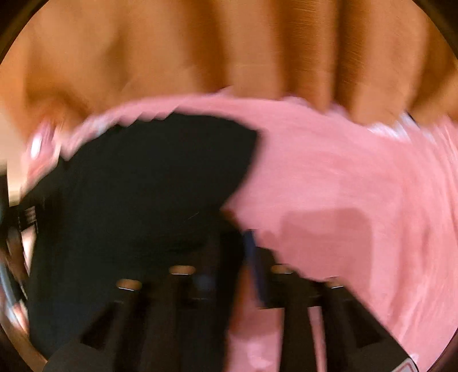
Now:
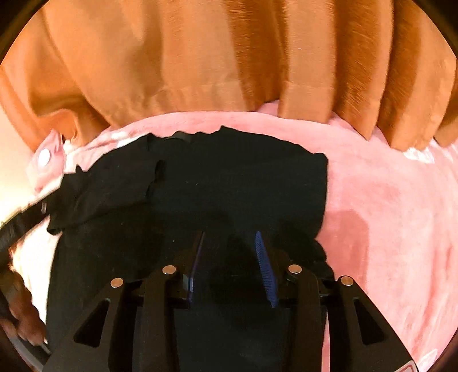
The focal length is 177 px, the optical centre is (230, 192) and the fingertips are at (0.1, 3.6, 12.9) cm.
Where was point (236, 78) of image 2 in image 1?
[189, 66]
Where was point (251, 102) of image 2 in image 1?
[208, 85]
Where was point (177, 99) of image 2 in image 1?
[144, 87]
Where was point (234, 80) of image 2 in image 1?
[187, 68]
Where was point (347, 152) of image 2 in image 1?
[294, 127]
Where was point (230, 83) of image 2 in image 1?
[184, 70]
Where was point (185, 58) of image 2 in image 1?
[147, 52]
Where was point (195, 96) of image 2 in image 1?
[158, 83]
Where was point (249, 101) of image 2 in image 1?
[205, 84]
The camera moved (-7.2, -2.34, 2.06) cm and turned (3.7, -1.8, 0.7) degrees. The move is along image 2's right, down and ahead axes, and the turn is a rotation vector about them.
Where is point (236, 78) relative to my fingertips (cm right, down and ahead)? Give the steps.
Match in image 1: (189, 66)
Lens distortion: too large to triangulate
Depth ≈ 23.1 cm
Right of the camera ≈ 0.8 cm
Down from the camera ≈ -17.4 cm
Offset = (right, down, depth) - fingertips = (0.8, -17.4, 23.1) - (0.1, 3.6, 12.9) = (0.7, -21.0, 10.2) cm
Is that point where the fingertips would close? no
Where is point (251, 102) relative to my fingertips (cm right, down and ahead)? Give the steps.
Match in image 1: (208, 85)
Lens distortion: too large to triangulate
Depth ≈ 27.4 cm
Right of the camera ≈ 3.6 cm
Down from the camera ≈ -15.3 cm
Offset = (right, down, depth) - fingertips = (3.6, -15.3, 27.4) - (0.1, 3.6, 12.9) = (3.5, -18.9, 14.5) cm
Is that point where the fingertips would close? no
